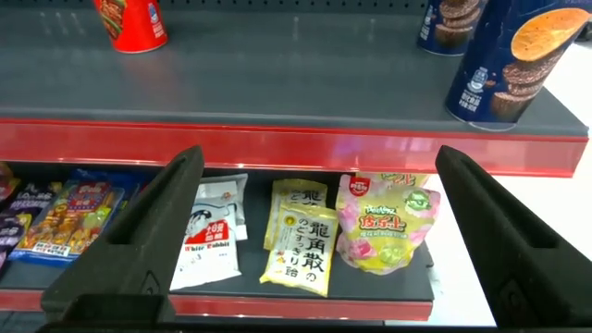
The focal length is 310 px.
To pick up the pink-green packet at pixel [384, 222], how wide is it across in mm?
163 mm
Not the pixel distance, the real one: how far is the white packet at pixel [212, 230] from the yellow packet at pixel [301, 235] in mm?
184 mm
